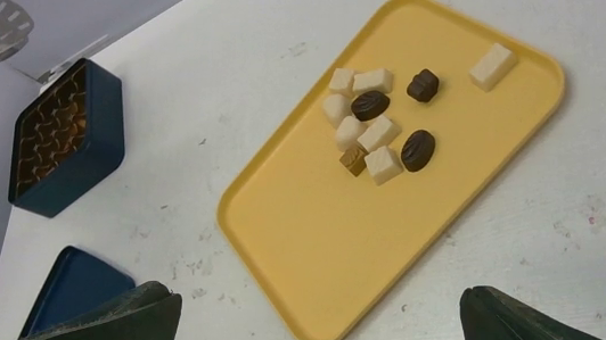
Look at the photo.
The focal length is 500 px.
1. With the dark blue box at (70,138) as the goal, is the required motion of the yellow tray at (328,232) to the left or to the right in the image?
left
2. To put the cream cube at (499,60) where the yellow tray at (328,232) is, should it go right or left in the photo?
left
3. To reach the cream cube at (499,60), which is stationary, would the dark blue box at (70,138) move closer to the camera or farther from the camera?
closer
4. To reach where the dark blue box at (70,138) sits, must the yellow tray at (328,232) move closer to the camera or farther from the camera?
farther
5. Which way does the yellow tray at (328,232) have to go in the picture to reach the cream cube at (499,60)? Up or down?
up
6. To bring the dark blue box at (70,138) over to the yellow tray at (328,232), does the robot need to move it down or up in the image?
down
